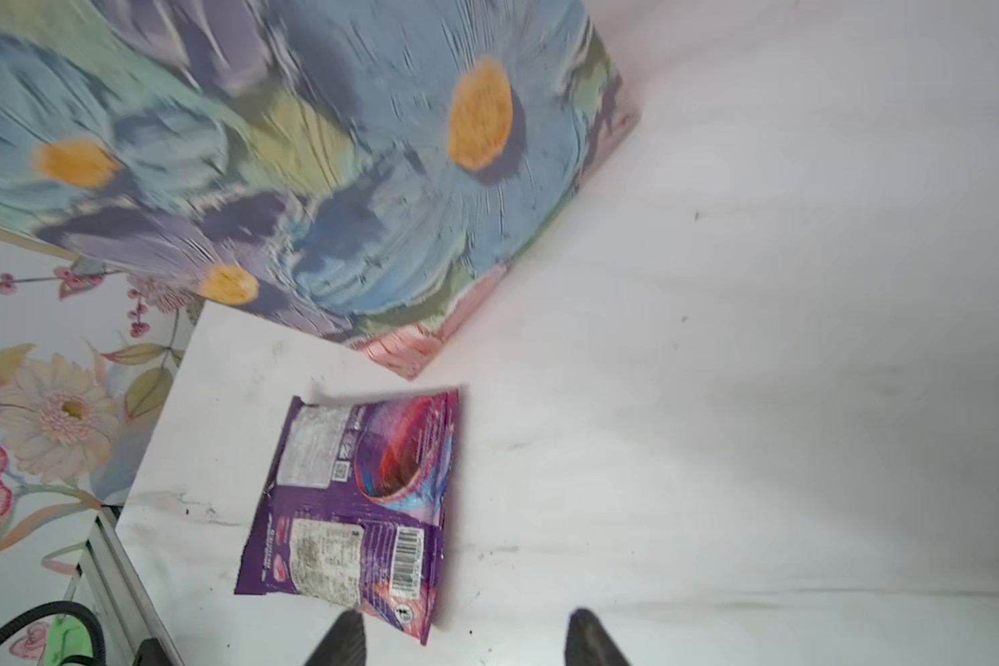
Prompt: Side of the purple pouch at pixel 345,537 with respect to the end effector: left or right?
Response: Left

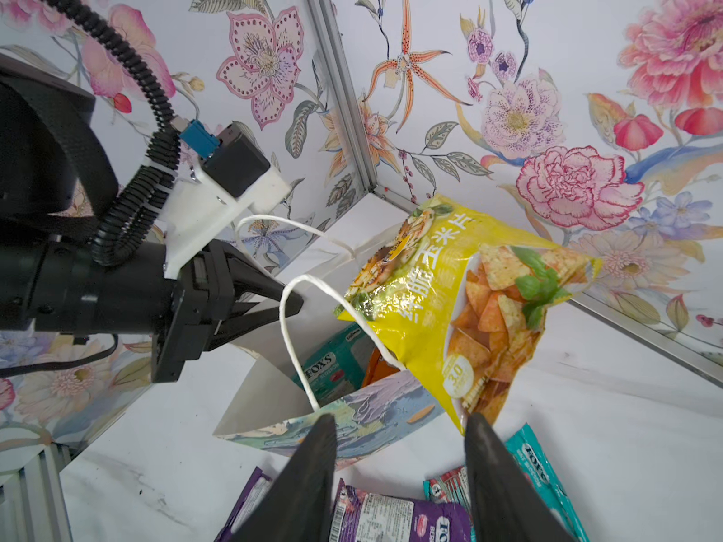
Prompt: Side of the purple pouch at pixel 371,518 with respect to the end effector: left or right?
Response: Left

